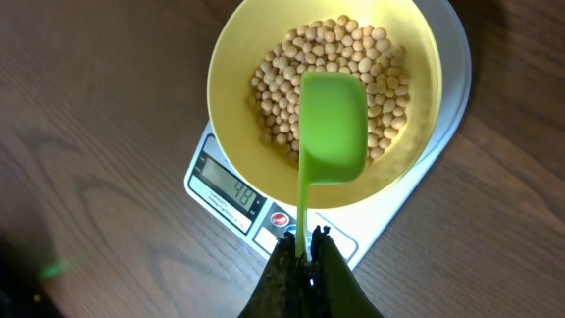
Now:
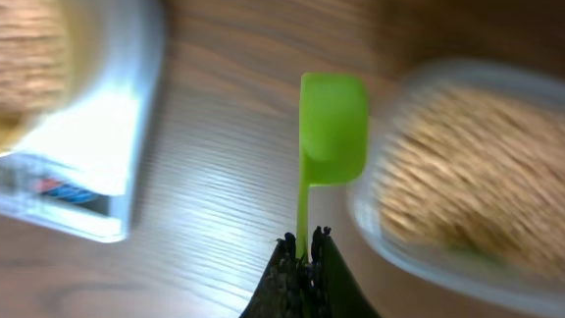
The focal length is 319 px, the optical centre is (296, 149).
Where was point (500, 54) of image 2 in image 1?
out of view
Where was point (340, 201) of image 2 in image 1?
out of view
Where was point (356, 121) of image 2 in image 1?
moved
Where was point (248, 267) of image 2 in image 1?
out of view
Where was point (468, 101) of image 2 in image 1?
out of view
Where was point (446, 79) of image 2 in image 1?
out of view
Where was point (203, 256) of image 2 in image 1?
out of view
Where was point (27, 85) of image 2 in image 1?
hidden
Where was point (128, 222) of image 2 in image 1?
hidden
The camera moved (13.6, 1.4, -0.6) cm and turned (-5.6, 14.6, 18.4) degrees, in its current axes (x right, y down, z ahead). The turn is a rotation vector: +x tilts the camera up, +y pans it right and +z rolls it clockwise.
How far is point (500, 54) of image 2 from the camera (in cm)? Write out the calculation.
Same point in image 1: out of view, so can't triangulate
Estimated depth ≈ 21.8 cm
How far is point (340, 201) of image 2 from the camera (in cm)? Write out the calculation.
Same point in image 1: out of view, so can't triangulate
Estimated depth ≈ 24.9 cm
